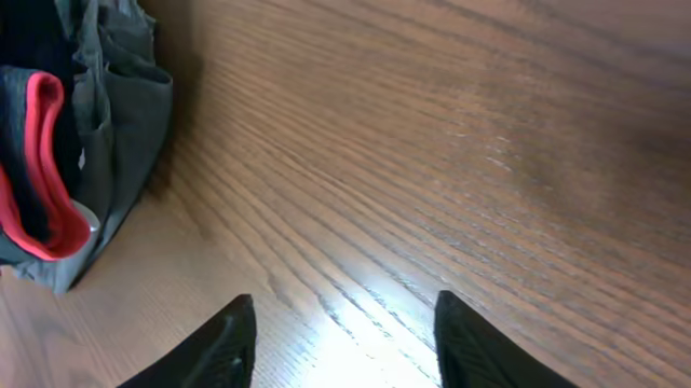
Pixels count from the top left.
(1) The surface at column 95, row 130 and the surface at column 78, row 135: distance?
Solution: 1.1 centimeters
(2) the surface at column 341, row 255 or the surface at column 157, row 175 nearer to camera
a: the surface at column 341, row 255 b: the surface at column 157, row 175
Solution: a
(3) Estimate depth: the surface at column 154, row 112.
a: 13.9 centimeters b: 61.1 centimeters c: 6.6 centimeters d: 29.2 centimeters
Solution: d
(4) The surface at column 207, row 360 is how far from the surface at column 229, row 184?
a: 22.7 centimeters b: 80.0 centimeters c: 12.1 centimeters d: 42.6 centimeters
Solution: a
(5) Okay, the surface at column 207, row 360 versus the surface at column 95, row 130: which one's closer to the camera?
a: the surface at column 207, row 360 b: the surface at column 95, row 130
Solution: a
